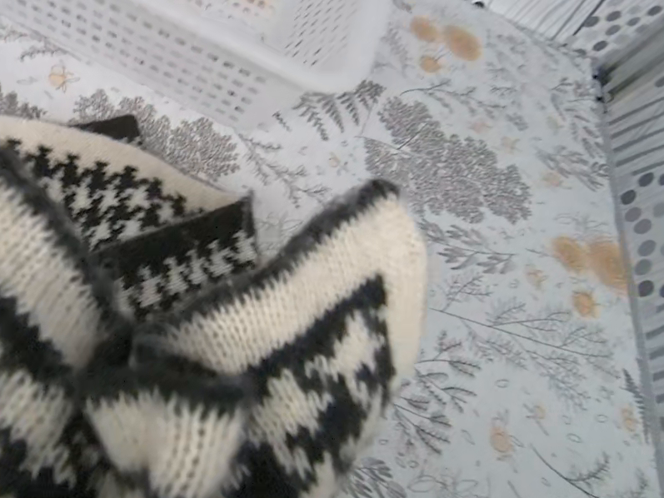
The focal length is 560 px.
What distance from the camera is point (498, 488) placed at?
403 millimetres

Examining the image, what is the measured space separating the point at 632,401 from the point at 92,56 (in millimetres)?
455

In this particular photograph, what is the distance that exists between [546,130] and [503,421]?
0.272 m

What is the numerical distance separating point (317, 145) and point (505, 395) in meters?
0.207

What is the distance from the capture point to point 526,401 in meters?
0.444

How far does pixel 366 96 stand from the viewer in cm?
49.1

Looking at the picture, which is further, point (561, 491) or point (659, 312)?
point (659, 312)

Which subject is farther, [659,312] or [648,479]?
[659,312]

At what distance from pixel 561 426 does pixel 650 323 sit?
8.18 inches

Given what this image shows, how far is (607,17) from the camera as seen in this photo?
67.2 centimetres

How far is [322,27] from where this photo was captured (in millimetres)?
401

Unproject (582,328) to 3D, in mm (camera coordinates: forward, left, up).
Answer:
(500, -176, -54)

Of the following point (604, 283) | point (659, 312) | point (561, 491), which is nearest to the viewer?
point (561, 491)

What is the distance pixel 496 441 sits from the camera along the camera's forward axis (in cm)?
41.7

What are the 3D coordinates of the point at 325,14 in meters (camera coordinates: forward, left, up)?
(0.410, 0.008, 0.156)

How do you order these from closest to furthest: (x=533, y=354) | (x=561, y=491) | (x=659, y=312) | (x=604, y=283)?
(x=561, y=491)
(x=533, y=354)
(x=604, y=283)
(x=659, y=312)

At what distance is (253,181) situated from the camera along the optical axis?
1.311 feet

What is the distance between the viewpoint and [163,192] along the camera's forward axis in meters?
0.280

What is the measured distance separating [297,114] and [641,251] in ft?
1.237

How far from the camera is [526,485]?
1.361 ft

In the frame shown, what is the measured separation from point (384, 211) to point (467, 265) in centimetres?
33.6

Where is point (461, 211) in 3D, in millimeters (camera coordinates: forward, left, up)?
(488, -92, 28)

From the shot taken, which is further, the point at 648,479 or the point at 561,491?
the point at 648,479
